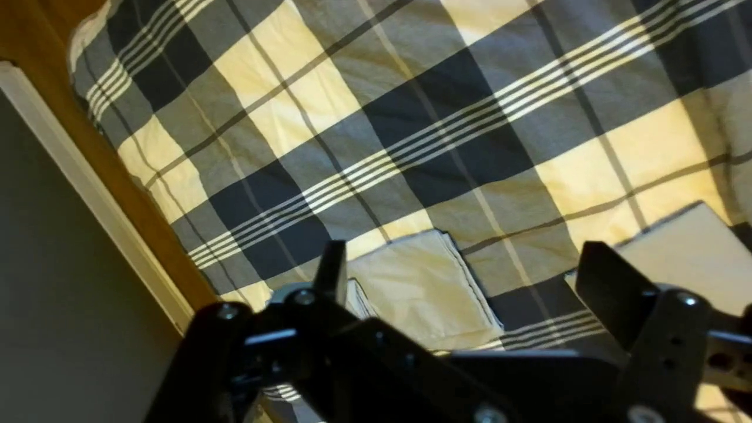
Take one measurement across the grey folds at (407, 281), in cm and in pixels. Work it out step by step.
Real size ≈ 18.6 cm
Edge pixels: (390, 243), (439, 349)
Size in the image = √((439 - 390)² + (349 - 243)²) = 117 px
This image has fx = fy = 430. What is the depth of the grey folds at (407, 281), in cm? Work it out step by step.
Distance from the camera = focal length · real size / size in the image = 430 · 18.6 / 117 = 68.4 cm
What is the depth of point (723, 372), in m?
0.113
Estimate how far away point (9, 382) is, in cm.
128.8
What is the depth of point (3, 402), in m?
1.255
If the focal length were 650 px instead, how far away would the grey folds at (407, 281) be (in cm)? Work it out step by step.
Distance from the camera = focal length · real size / size in the image = 650 · 18.6 / 117 = 103.3 cm
